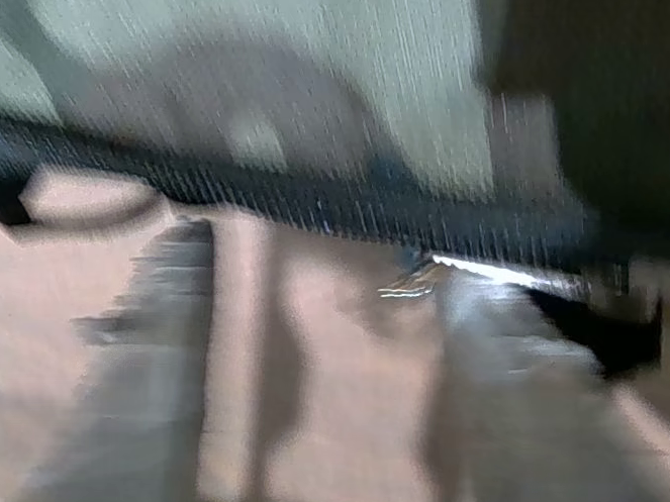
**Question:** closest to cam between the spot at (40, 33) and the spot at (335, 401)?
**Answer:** the spot at (40, 33)

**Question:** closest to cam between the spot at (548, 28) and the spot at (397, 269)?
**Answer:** the spot at (548, 28)

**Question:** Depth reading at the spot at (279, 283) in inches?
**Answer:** 12.0 inches

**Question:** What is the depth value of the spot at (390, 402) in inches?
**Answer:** 12.1 inches

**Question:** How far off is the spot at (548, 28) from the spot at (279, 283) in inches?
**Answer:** 9.1 inches

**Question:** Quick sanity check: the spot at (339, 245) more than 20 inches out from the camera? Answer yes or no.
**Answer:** no

